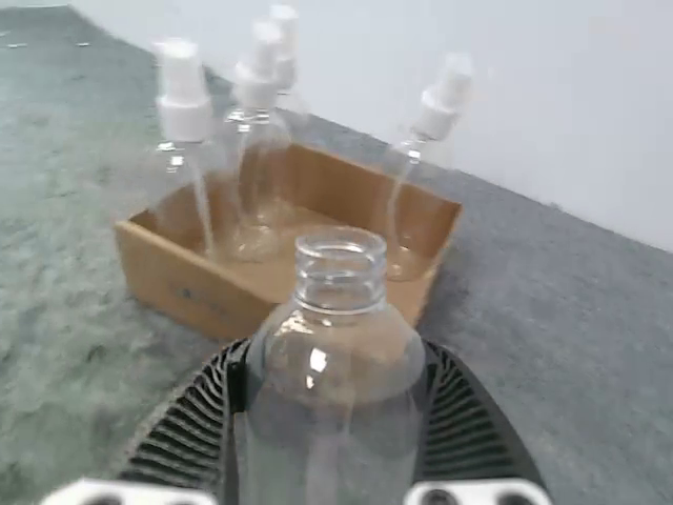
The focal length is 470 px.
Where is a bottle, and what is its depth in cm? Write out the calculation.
Position in the image: (334, 362)
Endpoints: (246, 365), (424, 367)
Size in the image = √((424 − 246)² + (367 − 365)²) = 178 px
Physical size ≈ 4.2 cm
Depth = focal length × physical size / size in the image = 470 × 4.2 / 178 = 11.1 cm
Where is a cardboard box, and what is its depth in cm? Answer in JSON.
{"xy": [223, 299], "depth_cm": 23.7}
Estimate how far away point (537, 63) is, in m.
0.39
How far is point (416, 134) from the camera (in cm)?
27.3
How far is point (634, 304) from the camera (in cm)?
35.4
